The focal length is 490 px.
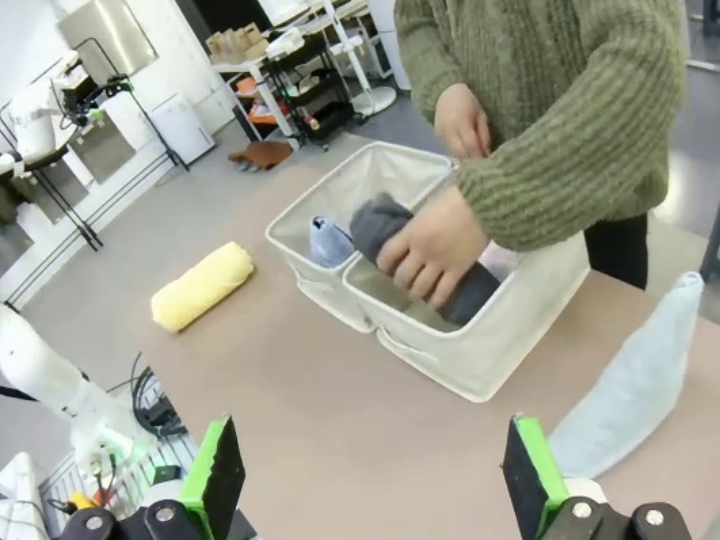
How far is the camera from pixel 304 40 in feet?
9.414

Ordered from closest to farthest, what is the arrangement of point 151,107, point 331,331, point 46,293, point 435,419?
1. point 435,419
2. point 331,331
3. point 46,293
4. point 151,107

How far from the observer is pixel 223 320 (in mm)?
935

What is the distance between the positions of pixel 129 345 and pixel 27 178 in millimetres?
2207

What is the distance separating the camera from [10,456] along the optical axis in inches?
95.00

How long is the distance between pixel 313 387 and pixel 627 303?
476 mm

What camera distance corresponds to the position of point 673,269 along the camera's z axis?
1609 millimetres

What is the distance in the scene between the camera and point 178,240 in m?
3.263

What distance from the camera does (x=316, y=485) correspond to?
2.002ft

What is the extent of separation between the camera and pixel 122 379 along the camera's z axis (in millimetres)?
2433

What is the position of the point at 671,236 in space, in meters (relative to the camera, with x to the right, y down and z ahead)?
(1.255, -0.150, 1.706)

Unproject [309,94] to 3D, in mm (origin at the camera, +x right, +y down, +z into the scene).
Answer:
(-331, -1165, 3112)

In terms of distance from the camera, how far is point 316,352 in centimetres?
78.0

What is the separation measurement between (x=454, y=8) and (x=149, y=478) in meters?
1.030

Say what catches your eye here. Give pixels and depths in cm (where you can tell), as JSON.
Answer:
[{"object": "yellow roll", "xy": [201, 288], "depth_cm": 94.4}, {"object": "dark grey roll", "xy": [395, 225]}, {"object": "pale grey-blue cone", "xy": [632, 383], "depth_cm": 42.0}]

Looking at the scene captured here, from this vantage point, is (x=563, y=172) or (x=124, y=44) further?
(x=124, y=44)

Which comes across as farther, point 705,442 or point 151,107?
point 151,107

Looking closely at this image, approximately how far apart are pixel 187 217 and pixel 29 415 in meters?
1.810
